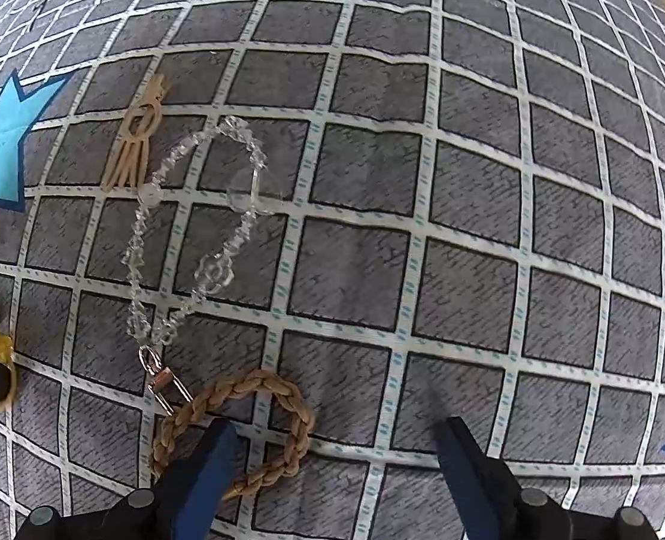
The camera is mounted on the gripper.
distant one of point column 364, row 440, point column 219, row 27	point column 219, row 27
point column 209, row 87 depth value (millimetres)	141
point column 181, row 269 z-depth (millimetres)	126
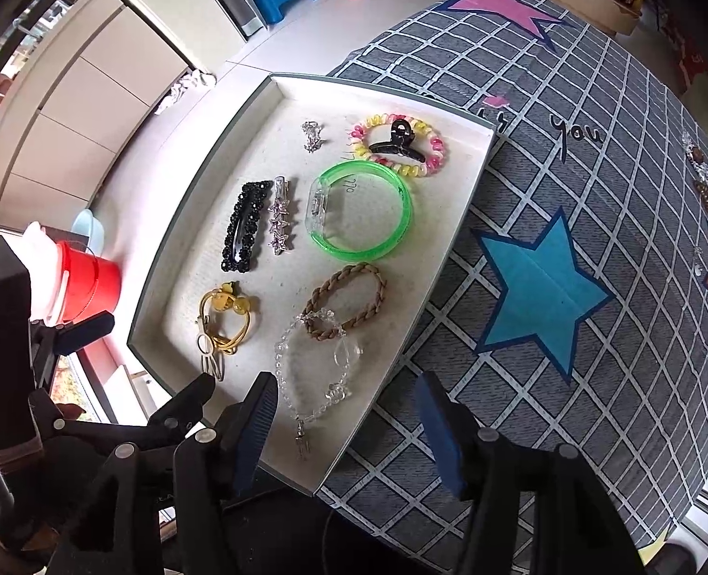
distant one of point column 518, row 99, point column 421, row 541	point column 518, row 99
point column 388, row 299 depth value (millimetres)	201
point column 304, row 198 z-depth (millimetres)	223
